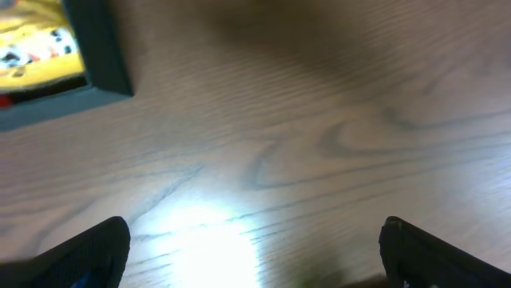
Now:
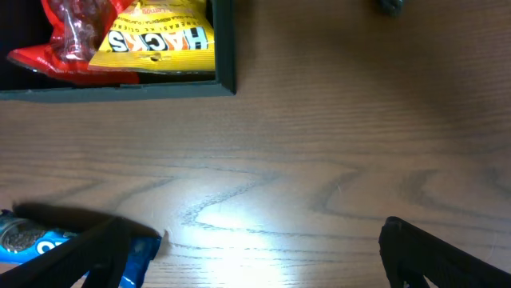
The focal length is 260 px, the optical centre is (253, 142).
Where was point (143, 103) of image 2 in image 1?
[34, 129]
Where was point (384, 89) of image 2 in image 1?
[280, 57]
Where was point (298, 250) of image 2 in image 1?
[242, 232]
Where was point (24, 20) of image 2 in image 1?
out of view
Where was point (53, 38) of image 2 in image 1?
out of view
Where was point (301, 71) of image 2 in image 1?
[196, 57]
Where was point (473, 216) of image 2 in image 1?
[385, 154]
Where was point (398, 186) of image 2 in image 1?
[316, 145]
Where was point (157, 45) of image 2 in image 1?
[18, 59]
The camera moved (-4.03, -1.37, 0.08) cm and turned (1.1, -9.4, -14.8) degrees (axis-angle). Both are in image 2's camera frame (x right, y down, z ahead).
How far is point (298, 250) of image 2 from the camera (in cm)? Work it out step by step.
In image 1: (242, 232)
Lens distortion: small
Corrected for the turn = (242, 232) rotated by (-1.1, 9.4, 14.8) degrees = (261, 237)
Disparity in x = 261 - 298 = -37 px
Pixels from centre = 261 - 253 = 8 px
Depth = (focal length · move right - pixels from centre · move ahead) / disparity = (260 · (-4.03) - 8 · 0.08) / (-37) = (-1047.8 - 0.64) / (-37) = -1048.44 / (-37) = 28.3 cm
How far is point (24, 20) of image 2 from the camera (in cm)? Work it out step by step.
In image 1: out of view, so can't triangulate
Depth by eye ≈ 24.1 cm
